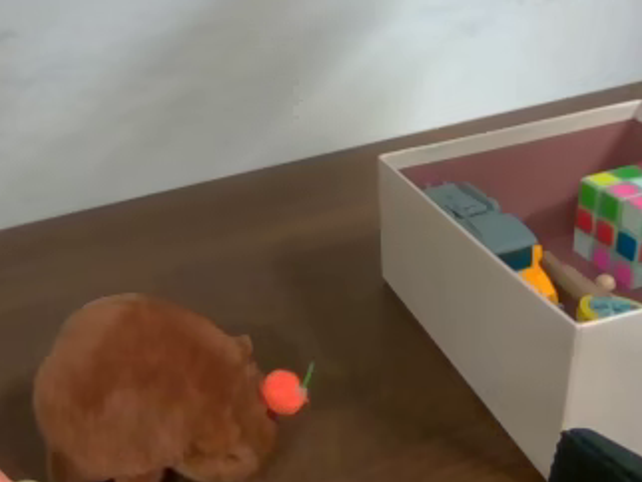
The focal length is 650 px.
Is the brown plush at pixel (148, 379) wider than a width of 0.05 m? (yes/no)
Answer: yes
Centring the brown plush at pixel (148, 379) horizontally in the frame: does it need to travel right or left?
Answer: right
